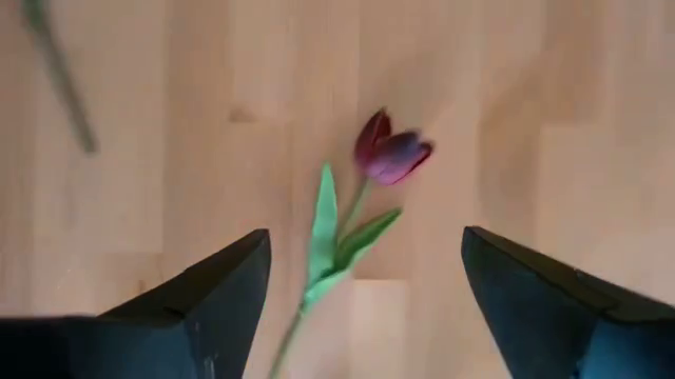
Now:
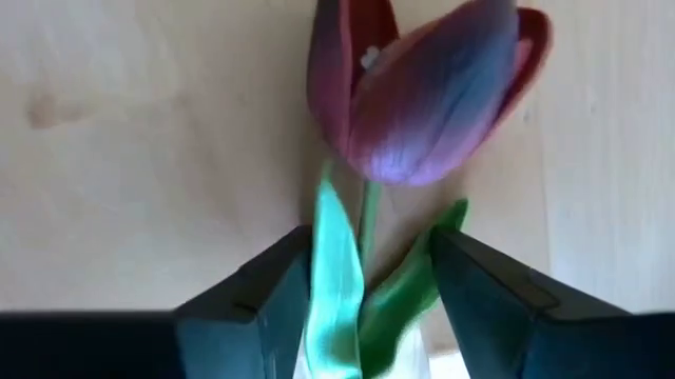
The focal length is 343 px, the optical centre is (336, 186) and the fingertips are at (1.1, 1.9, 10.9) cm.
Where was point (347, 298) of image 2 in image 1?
[334, 222]
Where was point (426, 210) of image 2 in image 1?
[386, 206]
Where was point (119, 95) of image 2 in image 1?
[267, 115]
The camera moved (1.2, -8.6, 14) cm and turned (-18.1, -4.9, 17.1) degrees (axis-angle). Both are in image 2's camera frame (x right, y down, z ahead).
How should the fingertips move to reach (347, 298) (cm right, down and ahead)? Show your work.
Same point in image 1: (334, 222)
Lens distortion: small
Without the rotation = (334, 222) rotated by (18.1, 4.9, -17.1) degrees = (358, 108)
Disparity in y = 108 - 298 = -190 px
Pixels from centre = 108 - 186 = -78 px
Depth = (focal length * move down - pixels from centre * move ahead) / disparity = (343 * (-8.6) - (-78) * 14) / (-190) = (-2949.8 - (-1092)) / (-190) = -1857.8 / (-190) = 9.8 cm
Right of the camera = (x - centre x) * depth / focal length = (347 - 336) * 9.8 / 343 = 0.3 cm
Down from the camera = (y - centre y) * depth / focal length = (298 - 186) * 9.8 / 343 = 3.2 cm
Offset = (right, down, depth) - fingertips = (0.3, 3.2, 9.8) - (1.1, 1.9, 10.9) = (-0.8, 1.3, -1.1) cm
Would closing now pinch that exact spot? yes
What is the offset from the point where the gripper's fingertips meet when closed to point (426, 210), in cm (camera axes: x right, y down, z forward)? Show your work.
Same point in image 1: (386, 206)
Lens distortion: small
Without the rotation = (386, 206) rotated by (18.1, 4.9, -17.1) degrees = (406, 75)
Disparity in y = 75 - 210 = -135 px
Pixels from centre = 75 - 186 = -111 px
Depth = (focal length * move down - pixels from centre * move ahead) / disparity = (343 * (-8.6) - (-111) * 14) / (-135) = (-2949.8 - (-1554)) / (-135) = -1395.8 / (-135) = 10.3 cm
Right of the camera = (x - centre x) * depth / focal length = (426 - 336) * 10.3 / 343 = 2.7 cm
Down from the camera = (y - centre y) * depth / focal length = (210 - 186) * 10.3 / 343 = 0.7 cm
Offset = (right, down, depth) - fingertips = (2.7, 0.7, 10.3) - (1.1, 1.9, 10.9) = (1.6, -1.2, -0.6) cm
Would closing now pinch that exact spot? maybe
